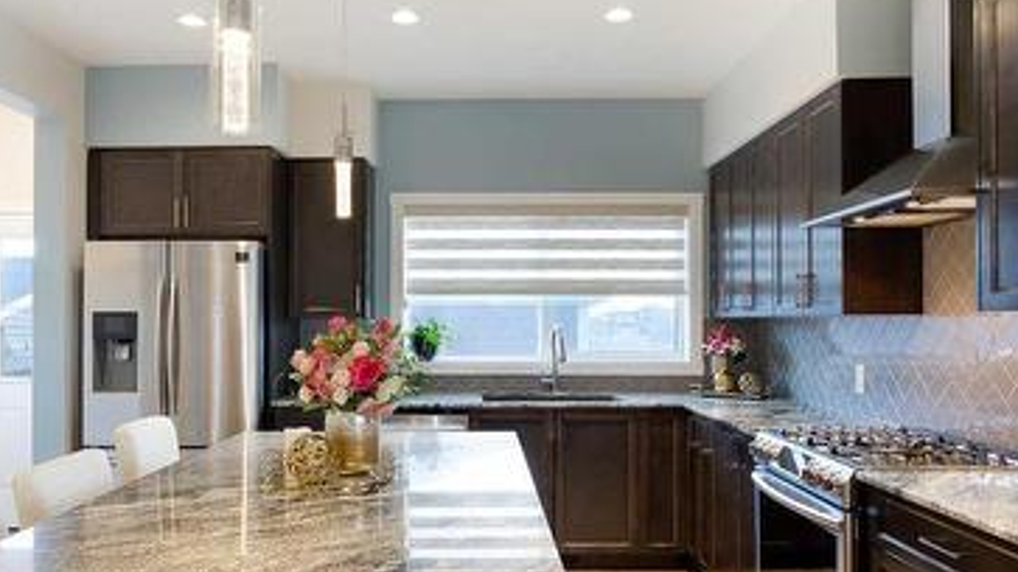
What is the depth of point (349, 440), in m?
2.316
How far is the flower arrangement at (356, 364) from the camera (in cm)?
223.9
